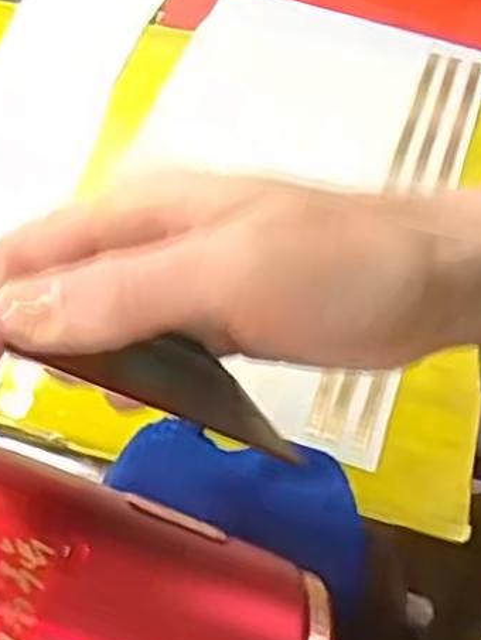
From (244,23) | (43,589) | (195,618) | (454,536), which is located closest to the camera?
(43,589)

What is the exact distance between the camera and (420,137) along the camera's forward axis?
1.471 ft

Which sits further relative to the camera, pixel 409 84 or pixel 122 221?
pixel 409 84

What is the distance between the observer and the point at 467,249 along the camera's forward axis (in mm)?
223

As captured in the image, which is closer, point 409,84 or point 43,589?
point 43,589

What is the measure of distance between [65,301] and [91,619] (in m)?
0.084

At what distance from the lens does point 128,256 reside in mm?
209

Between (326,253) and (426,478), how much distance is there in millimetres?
177

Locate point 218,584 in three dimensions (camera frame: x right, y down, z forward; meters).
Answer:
(-0.007, 0.072, 0.246)

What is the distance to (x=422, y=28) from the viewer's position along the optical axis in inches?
18.93

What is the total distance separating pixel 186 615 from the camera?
240 millimetres

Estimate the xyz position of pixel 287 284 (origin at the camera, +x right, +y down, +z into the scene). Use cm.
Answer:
(1.1, -0.9, 20.4)

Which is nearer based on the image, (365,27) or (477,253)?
(477,253)

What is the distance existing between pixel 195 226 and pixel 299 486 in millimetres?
142

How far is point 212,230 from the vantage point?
0.206m

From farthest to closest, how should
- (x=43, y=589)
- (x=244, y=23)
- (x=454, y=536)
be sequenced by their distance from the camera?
(x=244, y=23), (x=454, y=536), (x=43, y=589)

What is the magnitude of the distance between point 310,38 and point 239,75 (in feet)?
0.153

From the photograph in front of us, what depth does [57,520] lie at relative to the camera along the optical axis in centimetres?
23.7

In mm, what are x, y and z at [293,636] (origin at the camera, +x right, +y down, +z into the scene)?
(14, 86, 249)

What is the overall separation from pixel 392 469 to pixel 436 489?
0.69 inches

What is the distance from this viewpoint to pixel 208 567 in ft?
0.806

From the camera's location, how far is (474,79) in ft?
1.535

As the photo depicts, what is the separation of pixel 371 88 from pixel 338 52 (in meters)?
0.028
